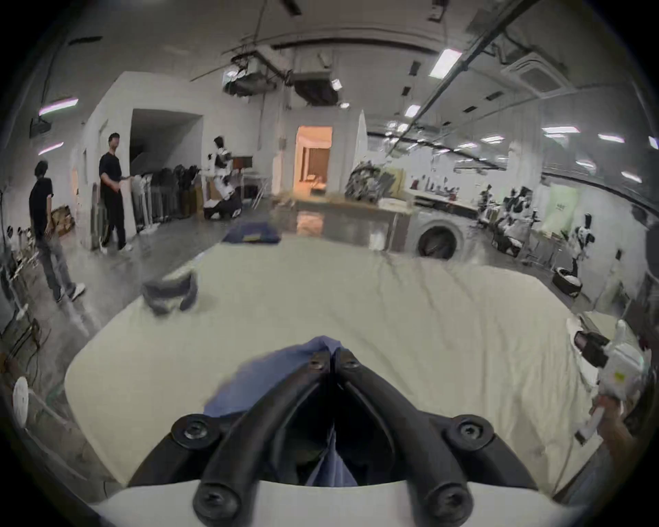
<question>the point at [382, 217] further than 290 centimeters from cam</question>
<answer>no</answer>
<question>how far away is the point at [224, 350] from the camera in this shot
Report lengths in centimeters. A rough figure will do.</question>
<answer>36 centimeters</answer>
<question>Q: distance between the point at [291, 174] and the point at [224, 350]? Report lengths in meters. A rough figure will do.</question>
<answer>6.64 meters</answer>
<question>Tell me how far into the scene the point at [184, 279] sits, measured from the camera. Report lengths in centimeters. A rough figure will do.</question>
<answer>47 centimeters</answer>
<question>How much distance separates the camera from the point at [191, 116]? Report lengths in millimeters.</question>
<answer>2859 millimeters</answer>
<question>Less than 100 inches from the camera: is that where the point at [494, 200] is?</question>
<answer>no</answer>
